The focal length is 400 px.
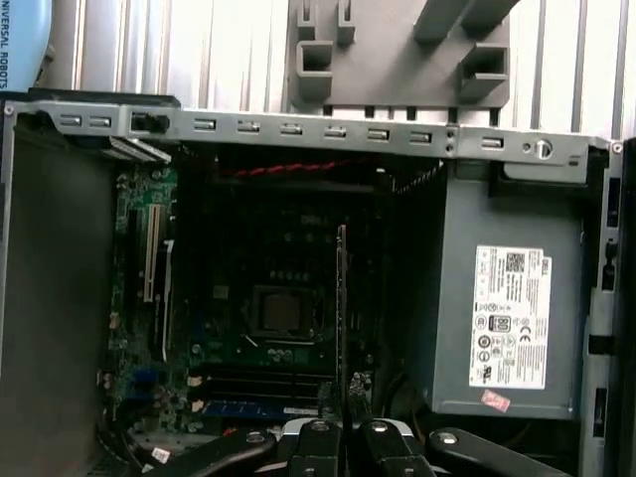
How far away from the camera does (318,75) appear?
1.074ft

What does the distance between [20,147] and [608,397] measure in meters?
0.374

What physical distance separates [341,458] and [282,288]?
0.251 m

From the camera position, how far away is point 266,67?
370 mm

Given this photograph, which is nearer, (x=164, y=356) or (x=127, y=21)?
(x=164, y=356)

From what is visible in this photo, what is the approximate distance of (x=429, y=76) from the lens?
1.195 feet

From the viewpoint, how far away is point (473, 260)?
0.713 ft

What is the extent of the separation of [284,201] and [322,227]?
4.1 cm

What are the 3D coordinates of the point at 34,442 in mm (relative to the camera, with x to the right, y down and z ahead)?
(-199, 140, 274)

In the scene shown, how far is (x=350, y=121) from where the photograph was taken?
0.658 feet

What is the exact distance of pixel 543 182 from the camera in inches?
8.11

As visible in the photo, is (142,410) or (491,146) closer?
(491,146)

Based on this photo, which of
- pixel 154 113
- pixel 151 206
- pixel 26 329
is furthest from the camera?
pixel 151 206

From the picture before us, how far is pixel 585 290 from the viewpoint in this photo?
0.214 metres

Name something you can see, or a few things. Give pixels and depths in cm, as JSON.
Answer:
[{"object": "power supply", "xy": [507, 328], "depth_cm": 21.8}]

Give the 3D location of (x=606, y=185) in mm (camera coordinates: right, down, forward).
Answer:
(154, -31, 207)

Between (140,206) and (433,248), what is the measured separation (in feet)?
0.861

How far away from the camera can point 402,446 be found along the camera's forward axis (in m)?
0.105
